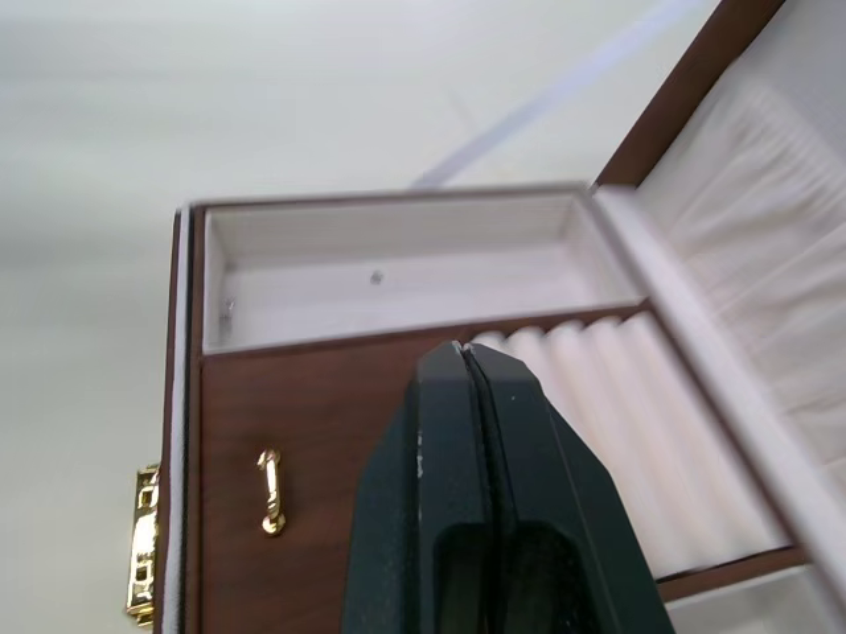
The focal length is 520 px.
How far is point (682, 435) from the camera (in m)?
0.155
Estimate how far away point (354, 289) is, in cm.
21.2
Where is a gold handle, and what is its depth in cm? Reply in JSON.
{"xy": [269, 461], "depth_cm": 12.6}
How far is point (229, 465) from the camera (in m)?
0.126
